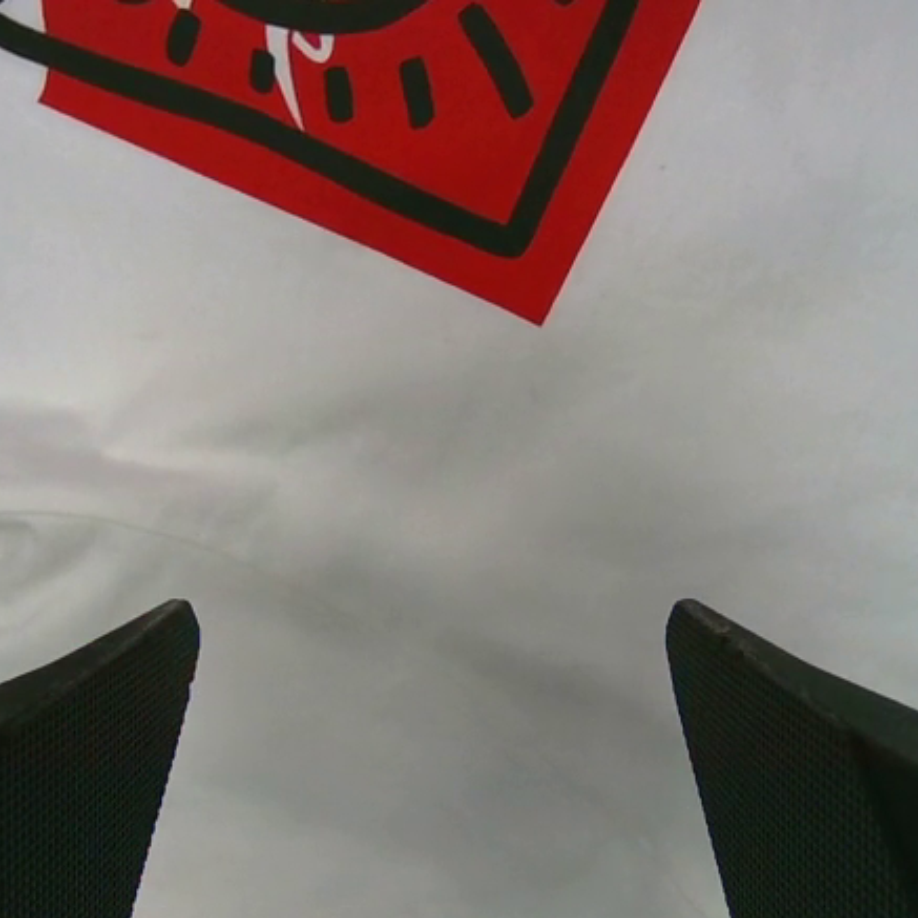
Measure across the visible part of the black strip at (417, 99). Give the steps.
Real size ≈ 1.4 cm
Edge pixels: (411, 60), (422, 126)
Apparent size = sqrt((422 - 411)^2 + (126 - 60)^2) = 67 px
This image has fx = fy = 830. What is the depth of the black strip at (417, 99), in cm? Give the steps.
Distance = focal length * real size / apparent size = 830 * 1.4 / 67 = 17.3 cm
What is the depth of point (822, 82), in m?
0.16
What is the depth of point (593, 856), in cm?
20.8
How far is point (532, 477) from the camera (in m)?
0.19
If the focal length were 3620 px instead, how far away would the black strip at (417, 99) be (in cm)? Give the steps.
Distance = focal length * real size / apparent size = 3620 * 1.4 / 67 = 75.6 cm
